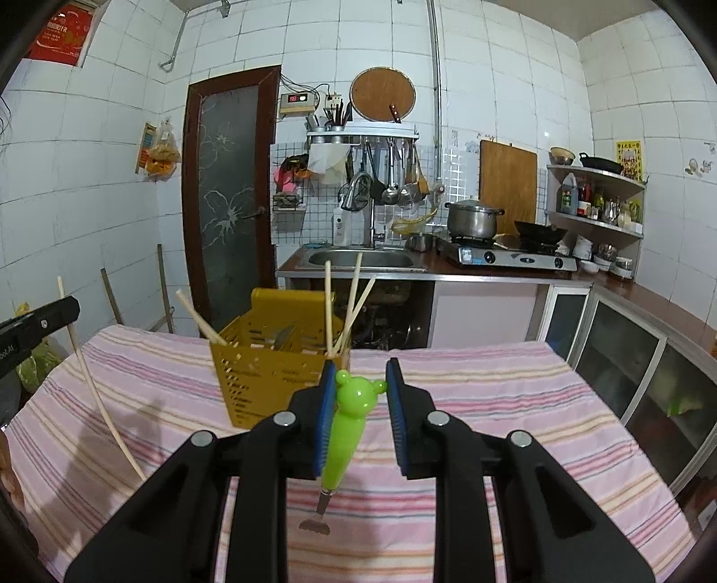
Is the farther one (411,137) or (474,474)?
(411,137)

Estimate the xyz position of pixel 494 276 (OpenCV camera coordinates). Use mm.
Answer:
(544, -71, 1017)

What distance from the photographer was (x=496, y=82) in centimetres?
120.9

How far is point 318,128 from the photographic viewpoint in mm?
1268

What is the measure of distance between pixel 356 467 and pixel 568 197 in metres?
1.847

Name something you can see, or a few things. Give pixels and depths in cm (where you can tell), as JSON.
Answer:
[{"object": "pot", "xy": [474, 220], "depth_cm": 112.1}, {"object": "sink counter", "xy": [368, 260]}, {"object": "yellow perforated utensil holder", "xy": [268, 381], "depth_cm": 27.3}, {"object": "green fork", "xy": [347, 430], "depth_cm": 11.0}, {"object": "door", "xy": [228, 197], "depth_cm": 146.9}, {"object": "pink striped cloth", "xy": [493, 403], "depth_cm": 34.6}]

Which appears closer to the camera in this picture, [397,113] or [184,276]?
[397,113]

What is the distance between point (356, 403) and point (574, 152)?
2.250 metres

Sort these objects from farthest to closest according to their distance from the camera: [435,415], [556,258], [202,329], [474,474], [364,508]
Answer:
[556,258] → [202,329] → [364,508] → [435,415] → [474,474]

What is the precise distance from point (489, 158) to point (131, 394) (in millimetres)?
1830

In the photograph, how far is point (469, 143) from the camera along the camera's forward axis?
1361mm

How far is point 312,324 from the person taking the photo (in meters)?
0.330

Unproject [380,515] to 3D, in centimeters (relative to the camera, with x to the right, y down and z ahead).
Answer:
(2.0, 21.1, 20.3)

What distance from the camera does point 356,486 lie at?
0.236 m

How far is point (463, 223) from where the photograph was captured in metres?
1.152

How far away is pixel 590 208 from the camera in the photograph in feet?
3.998

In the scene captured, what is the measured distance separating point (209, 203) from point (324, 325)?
5.155ft

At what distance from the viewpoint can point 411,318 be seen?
130.2 centimetres
